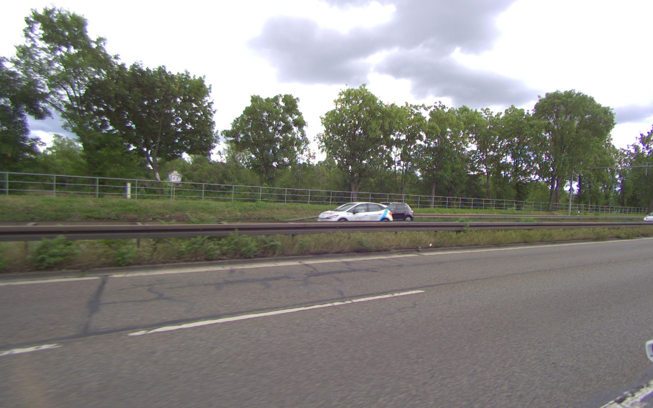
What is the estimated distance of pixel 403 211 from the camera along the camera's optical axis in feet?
64.8

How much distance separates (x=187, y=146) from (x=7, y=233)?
2515 cm

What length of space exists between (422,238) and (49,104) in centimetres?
2514

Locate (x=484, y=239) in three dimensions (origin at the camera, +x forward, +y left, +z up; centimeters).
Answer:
(1335, -617, -133)

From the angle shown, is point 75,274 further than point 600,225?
No

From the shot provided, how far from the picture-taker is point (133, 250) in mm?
7478

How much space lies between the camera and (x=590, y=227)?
17.7m

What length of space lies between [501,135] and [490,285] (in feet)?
140

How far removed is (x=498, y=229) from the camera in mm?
14090

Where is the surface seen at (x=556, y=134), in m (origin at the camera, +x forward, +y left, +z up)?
(41.69, -28.03, 8.11)

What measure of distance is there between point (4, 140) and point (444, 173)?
37.1 meters

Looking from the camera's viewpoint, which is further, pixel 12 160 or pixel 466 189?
pixel 466 189

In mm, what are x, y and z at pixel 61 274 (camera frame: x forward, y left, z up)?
(6590, 5048, -1304)

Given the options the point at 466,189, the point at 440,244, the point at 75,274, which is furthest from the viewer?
the point at 466,189

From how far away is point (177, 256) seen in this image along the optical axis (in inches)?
315

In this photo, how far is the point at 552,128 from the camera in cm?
3991

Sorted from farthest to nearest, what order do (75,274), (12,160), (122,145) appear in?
(122,145), (12,160), (75,274)

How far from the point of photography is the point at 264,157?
28.6 meters

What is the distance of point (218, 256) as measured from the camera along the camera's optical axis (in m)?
8.27

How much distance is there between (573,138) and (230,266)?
148ft

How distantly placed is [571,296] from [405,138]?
3270 centimetres

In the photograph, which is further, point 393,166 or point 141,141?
point 393,166

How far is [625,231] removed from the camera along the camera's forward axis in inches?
757
